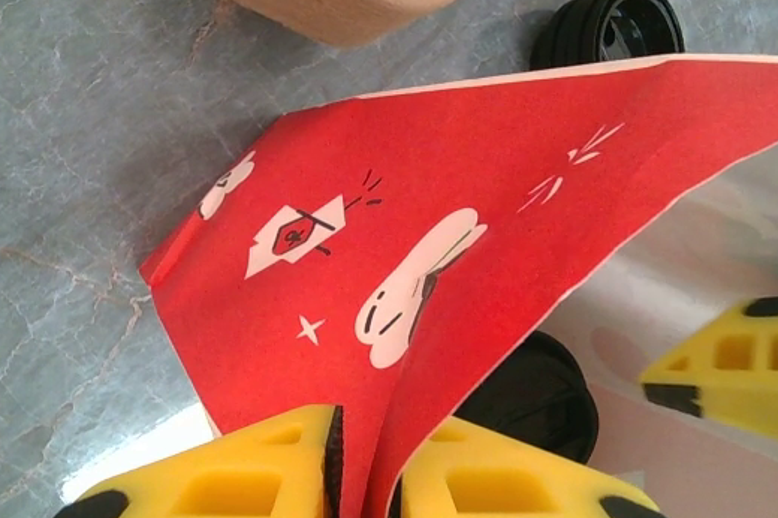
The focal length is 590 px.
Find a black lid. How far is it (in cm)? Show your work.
Position in the image: (609, 24)
Endpoints: (539, 32), (676, 15)
Apparent size = √((676 − 539)² + (32 − 15)²) = 138 px
Physical size ≈ 8.4 cm
Distance = focal length × physical size / apparent size = 590 × 8.4 / 138 = 35.9 cm
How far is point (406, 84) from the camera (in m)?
0.347
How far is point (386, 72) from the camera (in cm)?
34.0
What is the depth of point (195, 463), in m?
0.071
